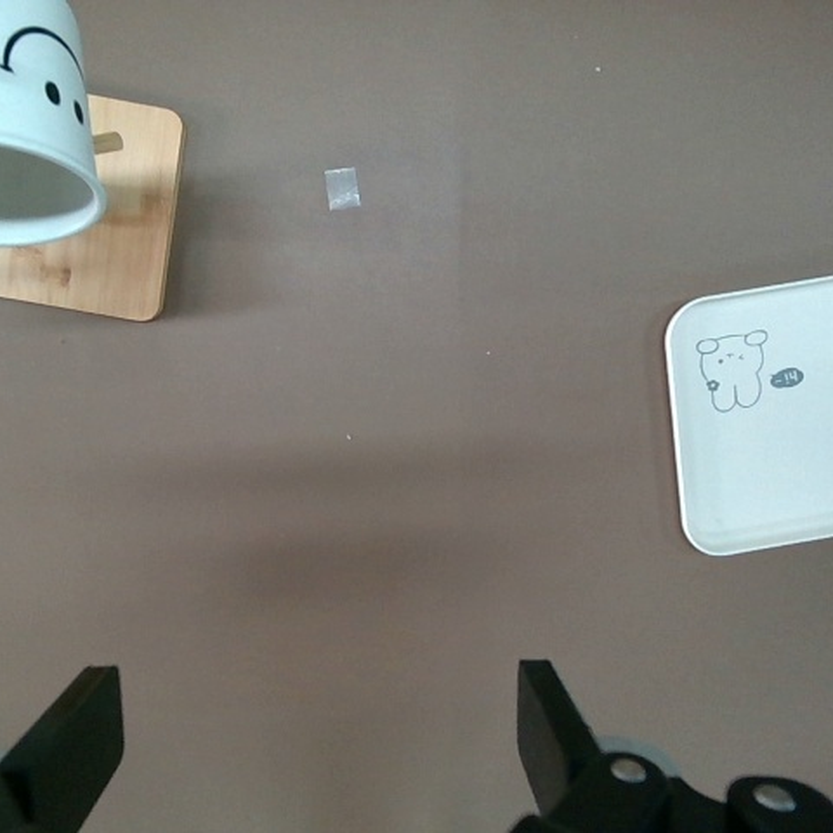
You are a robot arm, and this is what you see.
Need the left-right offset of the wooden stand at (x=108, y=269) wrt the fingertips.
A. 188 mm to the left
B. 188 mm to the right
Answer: A. 188 mm to the left
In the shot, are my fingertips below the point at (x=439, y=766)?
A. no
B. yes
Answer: A. no
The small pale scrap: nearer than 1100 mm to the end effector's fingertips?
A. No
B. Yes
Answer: B. Yes
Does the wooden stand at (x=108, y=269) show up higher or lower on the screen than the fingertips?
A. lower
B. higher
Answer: B. higher
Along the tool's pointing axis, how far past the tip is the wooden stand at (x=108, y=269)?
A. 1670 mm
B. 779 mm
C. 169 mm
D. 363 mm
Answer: D. 363 mm
